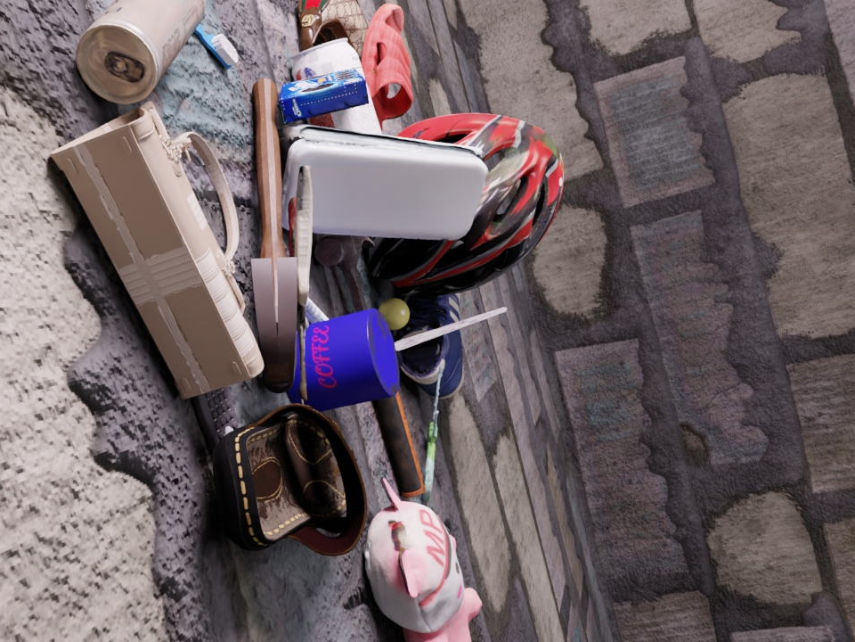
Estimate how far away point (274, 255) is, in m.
0.688
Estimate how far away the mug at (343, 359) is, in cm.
74.7
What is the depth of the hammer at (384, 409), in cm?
93.3
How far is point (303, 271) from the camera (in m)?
0.682
